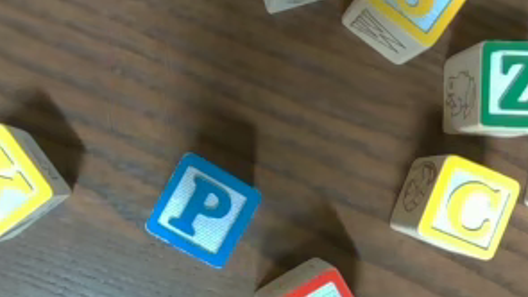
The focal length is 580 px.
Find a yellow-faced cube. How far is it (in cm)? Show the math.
Location: (459, 197)
Edges: (405, 184), (506, 225)
Size in the image = √((506 - 405)² + (225 - 184)²) = 109 px
Real size ≈ 3.8 cm
Depth = focal length · real size / size in the image = 580 · 3.8 / 109 = 20.2 cm
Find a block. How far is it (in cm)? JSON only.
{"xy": [0, 186], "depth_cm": 19.2}
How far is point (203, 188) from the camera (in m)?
0.196
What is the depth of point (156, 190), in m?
0.225
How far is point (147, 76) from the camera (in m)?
0.222
